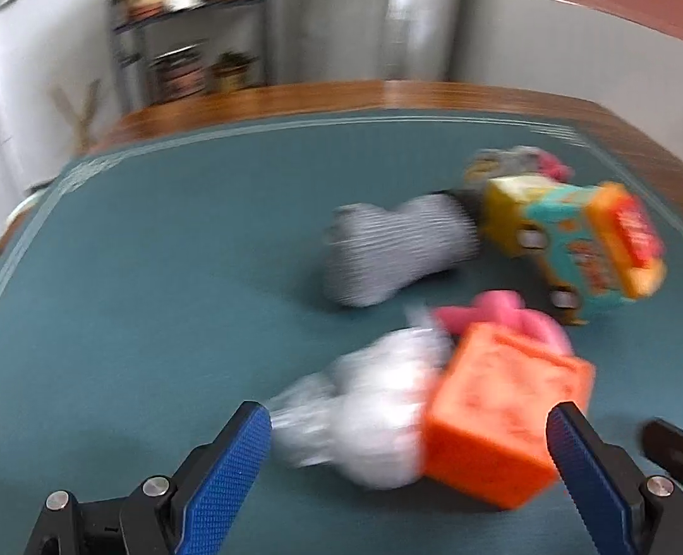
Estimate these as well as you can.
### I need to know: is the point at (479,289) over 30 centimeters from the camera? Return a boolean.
false

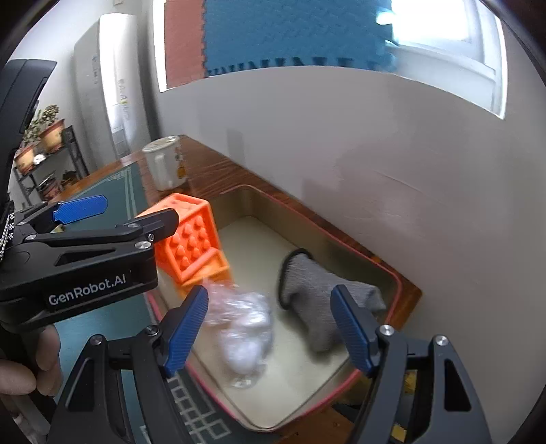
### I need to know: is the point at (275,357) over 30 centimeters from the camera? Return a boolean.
false

